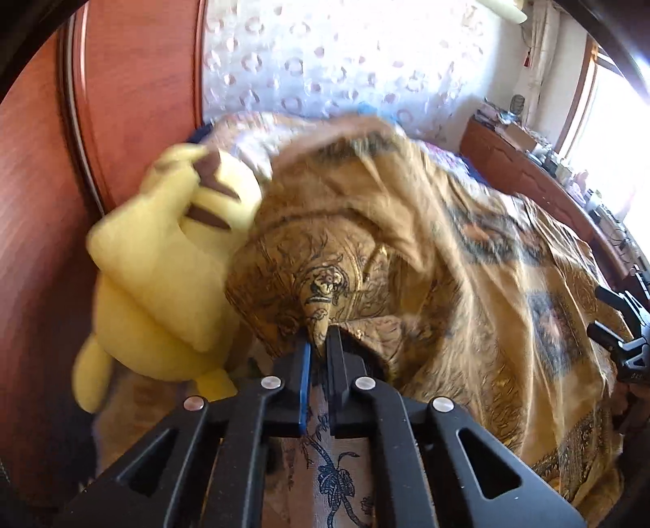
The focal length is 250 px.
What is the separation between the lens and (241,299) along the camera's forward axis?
14.8 cm

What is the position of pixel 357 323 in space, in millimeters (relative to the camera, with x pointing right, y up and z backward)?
(20, -26, -127)

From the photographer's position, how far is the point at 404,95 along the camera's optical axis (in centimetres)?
153.3

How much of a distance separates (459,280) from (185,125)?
1.04 m

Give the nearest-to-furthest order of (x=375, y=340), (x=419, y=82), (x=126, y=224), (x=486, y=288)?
(x=375, y=340)
(x=486, y=288)
(x=126, y=224)
(x=419, y=82)

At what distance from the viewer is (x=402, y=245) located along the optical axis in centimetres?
14.7

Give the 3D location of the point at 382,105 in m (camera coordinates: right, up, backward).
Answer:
(0.500, 1.318, -1.610)

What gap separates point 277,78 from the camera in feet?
4.64

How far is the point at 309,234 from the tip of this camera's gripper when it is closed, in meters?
0.06

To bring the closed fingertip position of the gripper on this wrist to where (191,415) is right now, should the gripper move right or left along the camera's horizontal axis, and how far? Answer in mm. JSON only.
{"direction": "left", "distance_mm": 37}

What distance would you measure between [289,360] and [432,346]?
0.09 metres

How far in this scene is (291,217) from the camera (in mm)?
160

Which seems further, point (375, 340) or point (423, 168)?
point (423, 168)

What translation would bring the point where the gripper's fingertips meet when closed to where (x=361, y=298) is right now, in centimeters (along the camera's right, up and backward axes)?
(2.3, 2.1, -0.1)

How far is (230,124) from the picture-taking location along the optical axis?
3.078 ft

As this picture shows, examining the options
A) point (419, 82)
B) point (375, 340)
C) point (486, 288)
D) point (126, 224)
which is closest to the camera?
point (375, 340)

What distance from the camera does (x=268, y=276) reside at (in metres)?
0.14

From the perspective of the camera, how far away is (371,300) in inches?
5.30

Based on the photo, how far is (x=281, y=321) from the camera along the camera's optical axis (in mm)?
135

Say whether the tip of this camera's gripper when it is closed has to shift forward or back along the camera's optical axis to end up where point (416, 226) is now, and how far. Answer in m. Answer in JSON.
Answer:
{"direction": "forward", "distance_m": 0.033}

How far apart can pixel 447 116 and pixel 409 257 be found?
223.9cm

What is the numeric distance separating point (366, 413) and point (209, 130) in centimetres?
117.1

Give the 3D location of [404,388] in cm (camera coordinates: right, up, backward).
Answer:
(4.7, -6.4, -12.2)

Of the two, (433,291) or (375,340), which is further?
(433,291)

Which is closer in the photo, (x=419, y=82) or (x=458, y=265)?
(x=458, y=265)

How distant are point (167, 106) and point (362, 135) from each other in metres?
0.78

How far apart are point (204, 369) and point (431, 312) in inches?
10.88
